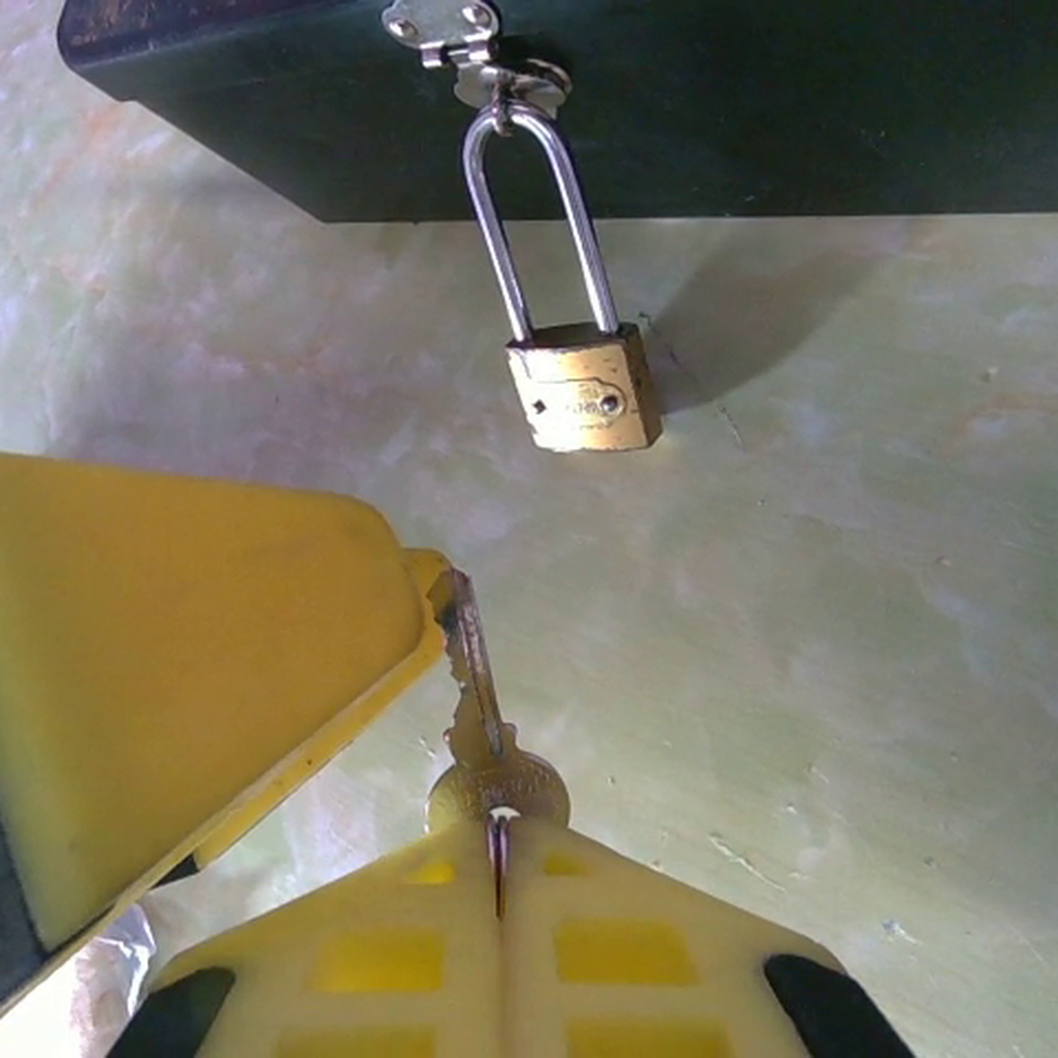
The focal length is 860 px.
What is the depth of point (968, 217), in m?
0.163
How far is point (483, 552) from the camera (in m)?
0.213
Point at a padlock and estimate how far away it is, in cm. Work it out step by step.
Location: (580, 373)
Opposite edges: (508, 100), (601, 449)
Size in the image = sqrt((601 - 508)^2 + (449 - 100)^2) = 361 px
Actual size: about 7.2 cm
Depth = focal length * actual size / size in the image = 860 * 7.2 / 361 = 17.2 cm
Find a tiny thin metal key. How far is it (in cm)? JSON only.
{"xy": [492, 776], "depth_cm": 9.7}
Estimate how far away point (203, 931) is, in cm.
24.5
